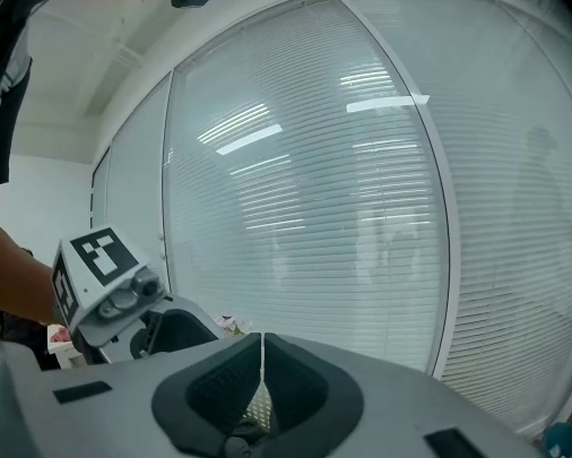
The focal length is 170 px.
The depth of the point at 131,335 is 9.8 centimeters.
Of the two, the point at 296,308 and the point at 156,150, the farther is the point at 156,150.
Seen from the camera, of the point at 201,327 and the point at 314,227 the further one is the point at 314,227.
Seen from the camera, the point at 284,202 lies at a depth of 54.9 centimeters.
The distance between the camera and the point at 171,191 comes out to 73.3 centimeters.
